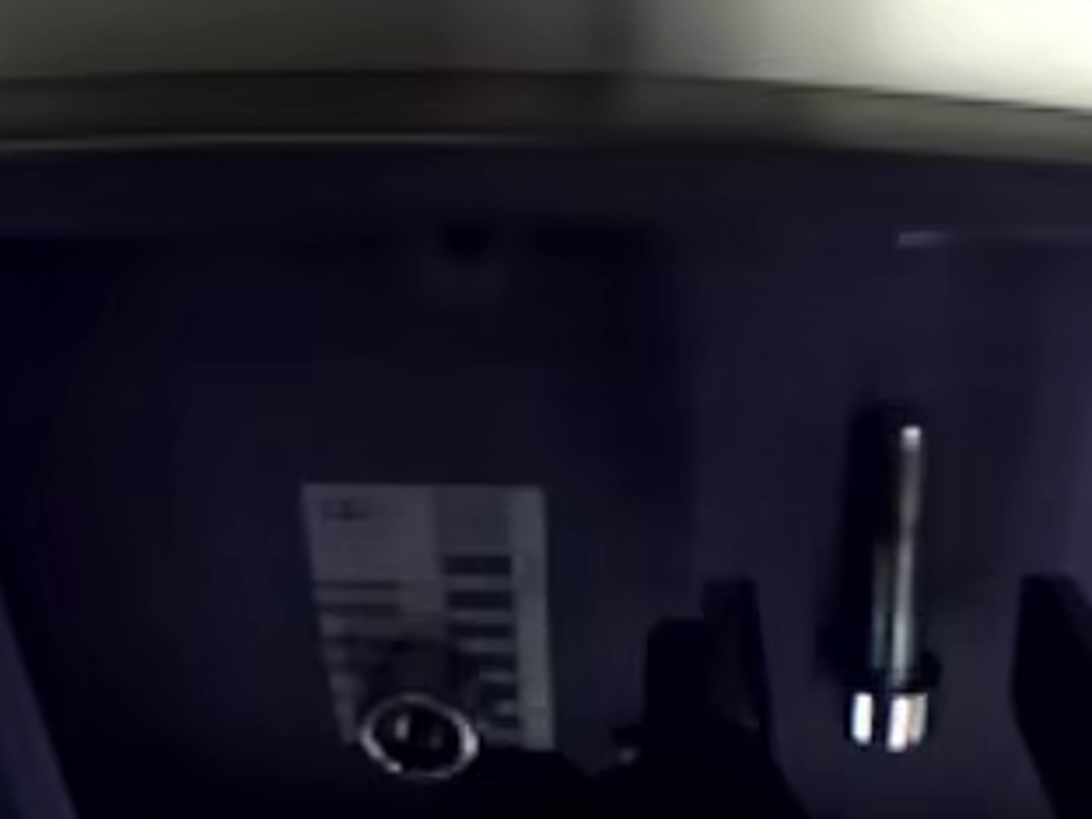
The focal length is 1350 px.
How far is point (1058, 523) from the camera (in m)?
0.19
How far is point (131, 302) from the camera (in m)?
0.18
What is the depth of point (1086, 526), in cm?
19.1
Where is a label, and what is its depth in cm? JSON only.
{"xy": [428, 551], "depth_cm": 19.6}
